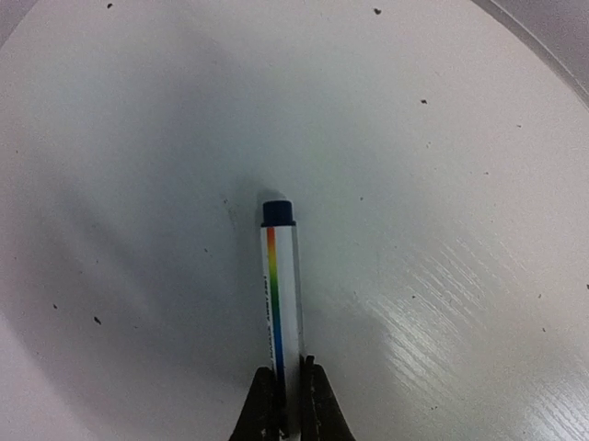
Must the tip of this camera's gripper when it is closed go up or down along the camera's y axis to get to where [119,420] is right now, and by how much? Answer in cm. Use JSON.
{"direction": "down", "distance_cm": 3.1}

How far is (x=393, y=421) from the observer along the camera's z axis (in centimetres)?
9.3

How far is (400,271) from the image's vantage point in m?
0.10

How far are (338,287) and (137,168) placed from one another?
0.08 metres

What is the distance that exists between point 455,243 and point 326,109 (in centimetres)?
6.2

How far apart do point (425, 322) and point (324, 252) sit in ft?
0.14

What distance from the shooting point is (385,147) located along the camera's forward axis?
0.10 m

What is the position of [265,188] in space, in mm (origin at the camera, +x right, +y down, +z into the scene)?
(-7, -10, 102)

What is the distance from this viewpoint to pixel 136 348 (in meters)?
0.10

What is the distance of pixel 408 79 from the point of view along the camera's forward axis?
101 millimetres

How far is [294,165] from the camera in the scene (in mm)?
102

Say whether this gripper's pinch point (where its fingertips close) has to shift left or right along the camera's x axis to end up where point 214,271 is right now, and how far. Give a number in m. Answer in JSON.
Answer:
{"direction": "left", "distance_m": 0.026}

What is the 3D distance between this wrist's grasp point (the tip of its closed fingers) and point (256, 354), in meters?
0.01

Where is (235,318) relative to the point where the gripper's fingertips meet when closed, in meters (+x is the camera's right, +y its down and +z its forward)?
(-0.019, -0.019, 0.006)

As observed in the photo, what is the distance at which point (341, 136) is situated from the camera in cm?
10.1

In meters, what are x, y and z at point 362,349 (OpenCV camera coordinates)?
(0.024, 0.042, 0.096)

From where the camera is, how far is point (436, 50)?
0.10m

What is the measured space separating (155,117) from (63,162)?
48mm

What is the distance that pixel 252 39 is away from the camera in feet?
0.35

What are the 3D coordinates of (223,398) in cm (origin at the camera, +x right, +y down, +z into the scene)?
(-2.3, 6.2, 9.8)

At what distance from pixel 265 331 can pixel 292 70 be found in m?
0.09

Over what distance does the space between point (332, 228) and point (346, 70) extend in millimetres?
56
